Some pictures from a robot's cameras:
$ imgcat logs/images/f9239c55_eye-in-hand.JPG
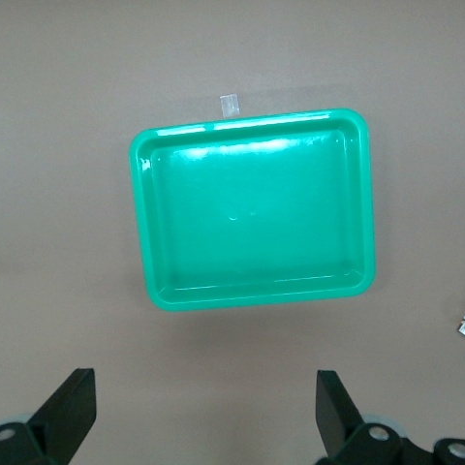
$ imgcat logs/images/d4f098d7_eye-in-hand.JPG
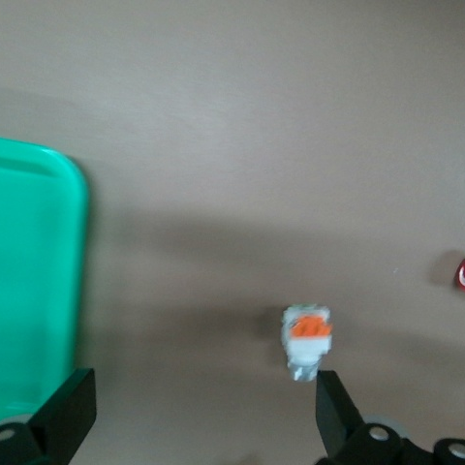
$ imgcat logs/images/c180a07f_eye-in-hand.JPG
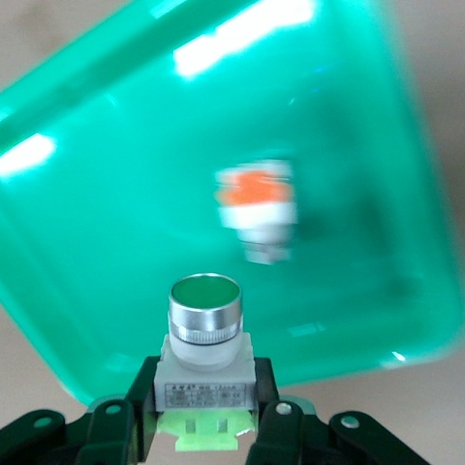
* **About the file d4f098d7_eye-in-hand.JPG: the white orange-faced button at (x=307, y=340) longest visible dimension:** 7 centimeters
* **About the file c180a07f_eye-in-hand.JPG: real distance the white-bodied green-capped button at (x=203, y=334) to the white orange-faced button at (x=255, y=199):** 12 centimeters
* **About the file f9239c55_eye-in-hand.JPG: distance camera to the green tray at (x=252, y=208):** 56 centimeters
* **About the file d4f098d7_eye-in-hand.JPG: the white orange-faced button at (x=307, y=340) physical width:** 5 centimeters
